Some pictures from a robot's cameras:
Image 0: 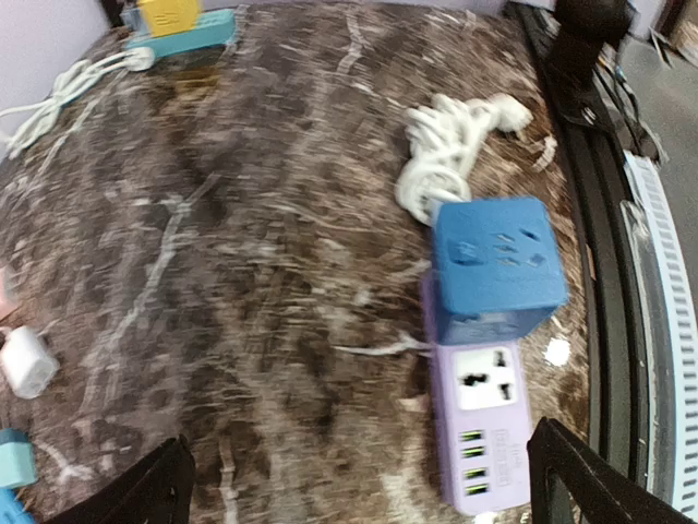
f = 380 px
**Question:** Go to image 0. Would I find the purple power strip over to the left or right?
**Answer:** right

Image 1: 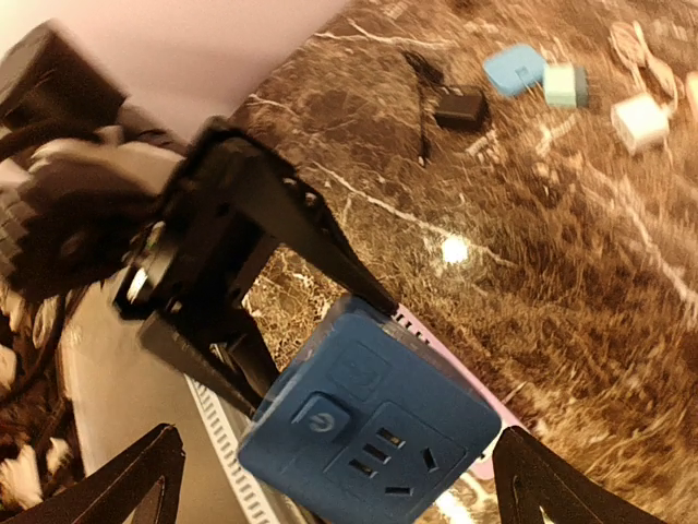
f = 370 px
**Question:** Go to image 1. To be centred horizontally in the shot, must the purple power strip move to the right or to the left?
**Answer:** left

